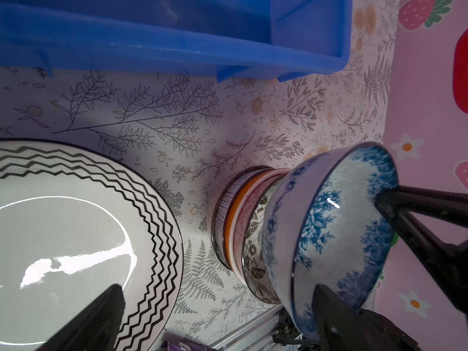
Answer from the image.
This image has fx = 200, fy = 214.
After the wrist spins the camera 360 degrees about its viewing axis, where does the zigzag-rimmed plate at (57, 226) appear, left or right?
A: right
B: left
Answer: B
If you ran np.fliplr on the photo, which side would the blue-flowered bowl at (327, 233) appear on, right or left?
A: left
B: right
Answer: A
